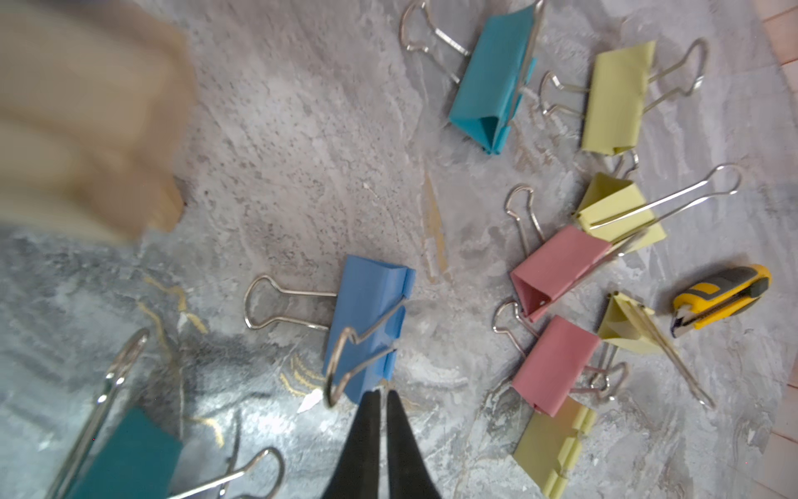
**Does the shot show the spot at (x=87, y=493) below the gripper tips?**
Yes

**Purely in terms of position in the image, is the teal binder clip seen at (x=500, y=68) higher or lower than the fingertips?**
Higher

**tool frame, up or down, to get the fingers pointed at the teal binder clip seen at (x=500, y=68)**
Up

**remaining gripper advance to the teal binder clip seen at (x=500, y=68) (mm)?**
76 millimeters

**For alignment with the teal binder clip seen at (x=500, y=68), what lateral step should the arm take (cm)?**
Right by 4.9 centimeters

